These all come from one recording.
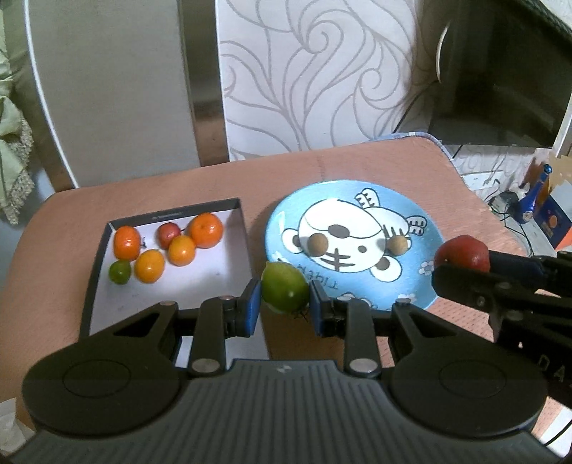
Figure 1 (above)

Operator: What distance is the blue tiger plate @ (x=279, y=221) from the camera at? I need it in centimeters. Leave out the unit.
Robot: 30.3
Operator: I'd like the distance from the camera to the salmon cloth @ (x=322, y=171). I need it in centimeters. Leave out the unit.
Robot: 42.1
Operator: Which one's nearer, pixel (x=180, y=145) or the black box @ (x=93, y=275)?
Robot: black box @ (x=93, y=275)
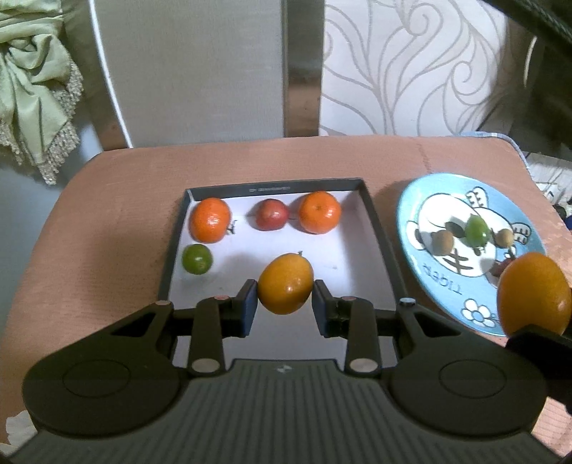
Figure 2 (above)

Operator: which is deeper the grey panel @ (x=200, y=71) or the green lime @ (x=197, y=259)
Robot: grey panel
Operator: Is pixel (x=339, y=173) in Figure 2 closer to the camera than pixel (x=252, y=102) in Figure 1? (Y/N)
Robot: Y.
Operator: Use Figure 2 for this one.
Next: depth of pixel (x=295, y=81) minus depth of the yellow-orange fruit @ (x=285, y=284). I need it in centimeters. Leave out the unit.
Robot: 22.6
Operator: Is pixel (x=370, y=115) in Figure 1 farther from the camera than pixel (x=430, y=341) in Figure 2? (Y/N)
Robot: Y.
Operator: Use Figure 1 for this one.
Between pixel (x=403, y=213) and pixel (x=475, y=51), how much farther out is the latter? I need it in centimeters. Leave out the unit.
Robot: 6.0
